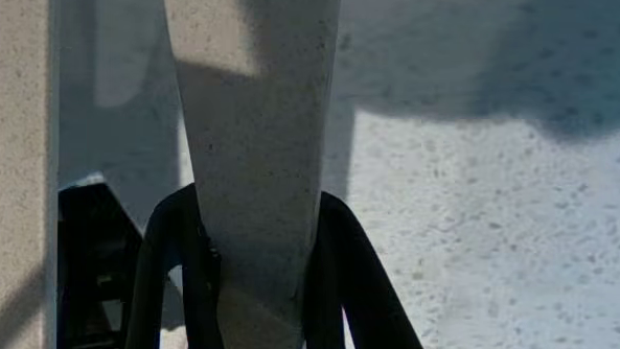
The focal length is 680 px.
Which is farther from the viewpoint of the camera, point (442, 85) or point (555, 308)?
point (555, 308)

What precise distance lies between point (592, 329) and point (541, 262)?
38 millimetres

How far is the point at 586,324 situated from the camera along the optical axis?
255 mm

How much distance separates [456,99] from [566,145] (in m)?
0.038

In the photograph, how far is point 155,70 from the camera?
193 millimetres

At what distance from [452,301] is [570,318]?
1.70 inches

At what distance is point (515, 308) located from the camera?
24.8 centimetres

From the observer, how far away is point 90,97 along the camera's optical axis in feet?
0.632

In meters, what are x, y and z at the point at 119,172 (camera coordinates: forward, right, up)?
(0.203, -0.059, 0.001)

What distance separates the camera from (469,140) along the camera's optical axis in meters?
0.216

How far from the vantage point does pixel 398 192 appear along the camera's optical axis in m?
0.221

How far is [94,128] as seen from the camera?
0.197 meters

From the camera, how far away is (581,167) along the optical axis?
8.86 inches

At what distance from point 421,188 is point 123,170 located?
3.66 inches

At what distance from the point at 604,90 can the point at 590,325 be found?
0.088m

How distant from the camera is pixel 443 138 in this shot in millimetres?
214

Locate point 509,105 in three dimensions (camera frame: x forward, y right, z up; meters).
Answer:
(0.213, 0.056, 0.020)

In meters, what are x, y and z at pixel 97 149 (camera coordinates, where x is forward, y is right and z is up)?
(0.199, -0.065, 0.008)

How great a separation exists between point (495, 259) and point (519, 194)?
2.5 cm
